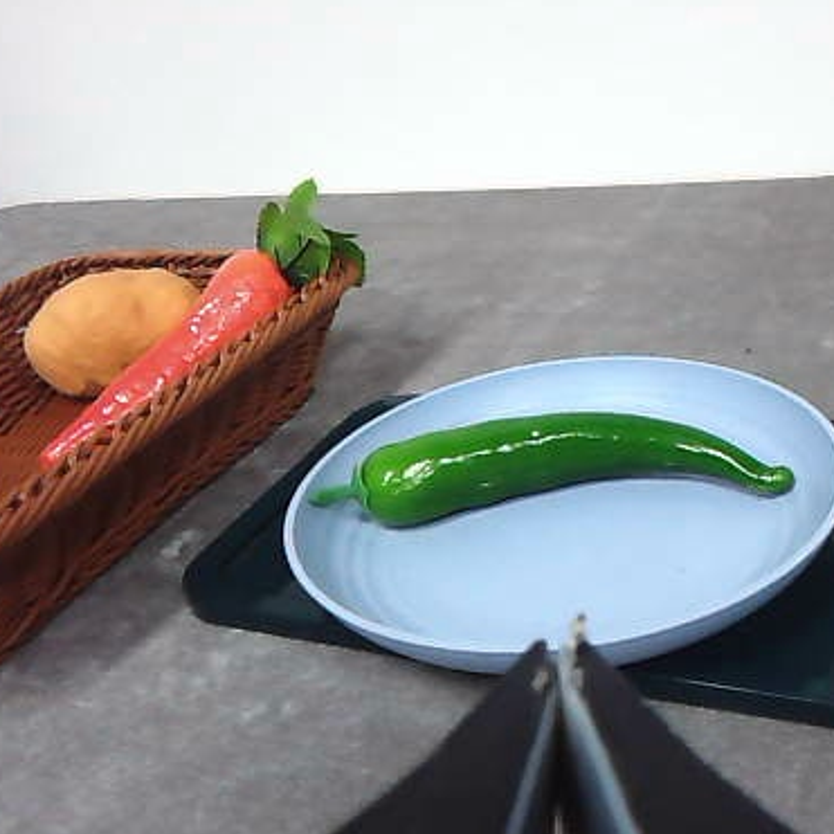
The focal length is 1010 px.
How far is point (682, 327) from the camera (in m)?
0.53
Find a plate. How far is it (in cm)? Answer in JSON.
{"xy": [700, 554], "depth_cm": 34.6}
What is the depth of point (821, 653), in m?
0.30
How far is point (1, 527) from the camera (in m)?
0.32
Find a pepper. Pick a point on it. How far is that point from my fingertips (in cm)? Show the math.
Where the fingertips would meet: pixel (567, 714), depth ≈ 12.3 cm
Pepper: pixel (542, 459), depth ≈ 38.1 cm
Ahead = object depth - fingertip depth = 38.1 - 12.3 = 25.8 cm
Right of the fingertips ≈ -0.7 cm
Down from the fingertips ≈ -3.4 cm
Distance = √(ahead² + right² + down²) = √(25.8² + (-0.7)² + (-3.4)²) = 26.0 cm
